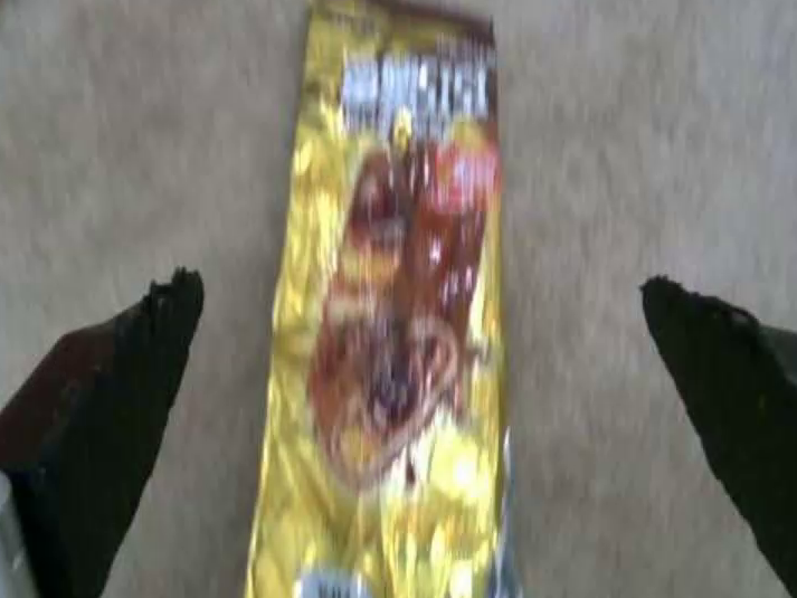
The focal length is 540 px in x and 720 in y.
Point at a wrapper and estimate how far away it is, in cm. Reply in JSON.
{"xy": [379, 547], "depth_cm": 13.0}
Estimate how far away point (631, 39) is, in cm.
23.2
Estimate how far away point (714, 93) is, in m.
0.231
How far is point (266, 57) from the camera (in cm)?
19.2
